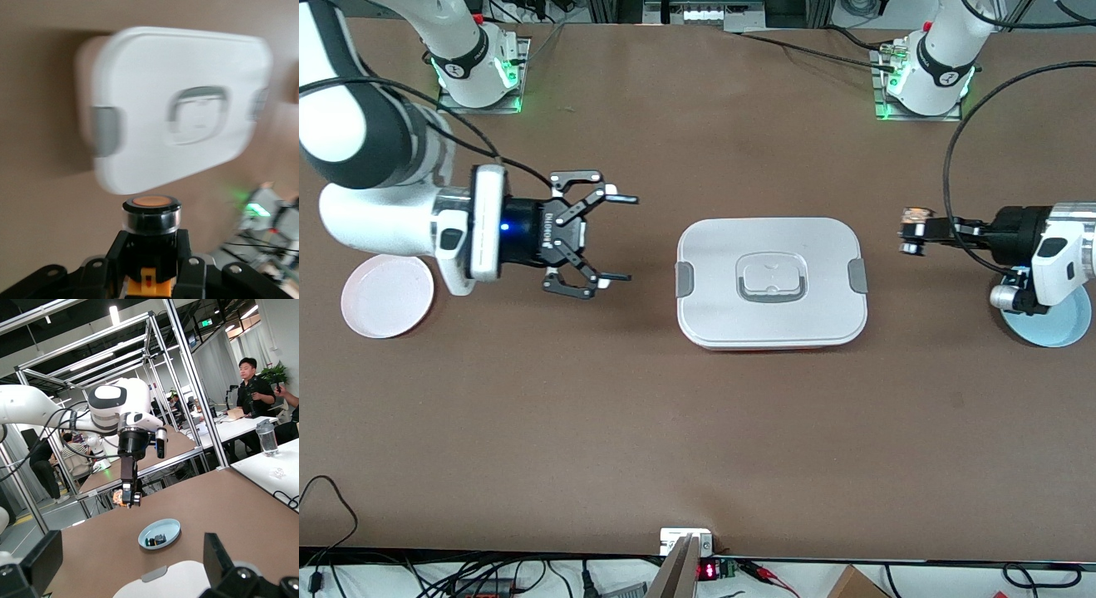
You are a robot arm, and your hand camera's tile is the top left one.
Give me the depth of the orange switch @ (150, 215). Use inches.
approximately 5 in
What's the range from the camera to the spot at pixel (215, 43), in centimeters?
approximately 33 cm
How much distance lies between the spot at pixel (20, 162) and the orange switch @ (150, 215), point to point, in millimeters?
approximately 353 mm
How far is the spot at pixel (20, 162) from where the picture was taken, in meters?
approximately 0.41 m
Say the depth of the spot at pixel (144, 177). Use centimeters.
approximately 37 cm
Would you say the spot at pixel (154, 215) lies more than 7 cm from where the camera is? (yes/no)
yes
